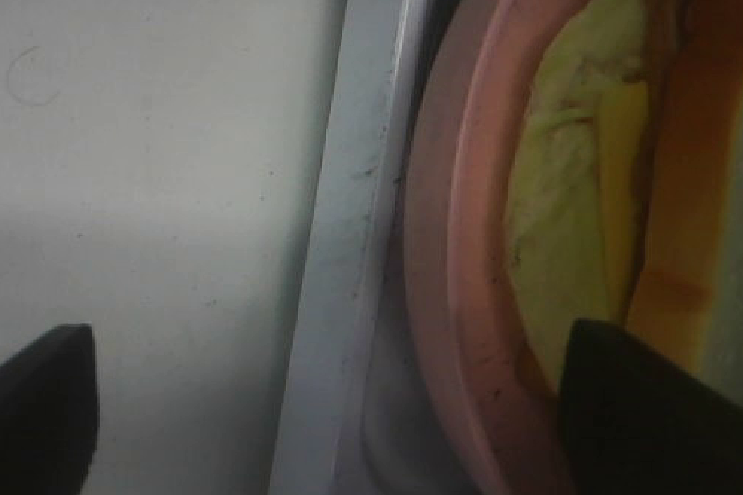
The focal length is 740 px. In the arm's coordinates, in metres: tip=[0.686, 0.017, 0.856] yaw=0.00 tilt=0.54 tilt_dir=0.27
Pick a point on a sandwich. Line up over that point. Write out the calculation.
Sandwich: pixel (599, 183)
Going straight down, the gripper lands at: (130, 219)
Offset right in the picture ≈ 0.104 m
Offset up in the picture ≈ 0.014 m
Picture right, in the arm's axes = (cos(yaw), sin(yaw)) = (cos(0.00), sin(0.00)) = (1.000, 0.000)
Picture up, in the arm's axes = (-sin(yaw), cos(yaw)) = (0.000, 1.000)
Move = offset right × picture right + offset up × picture up = 0.104 × (1.000, 0.000) + 0.014 × (0.000, 1.000) = (0.104, 0.014) m
Target = tip + move = (0.686, 0.017) + (0.104, 0.014) = (0.790, 0.031) m
Length of the move = √(0.104² + 0.014²) = 0.105 m
Already lined up (within 0.02 m)? 0.105 ≥ 0.02, so no
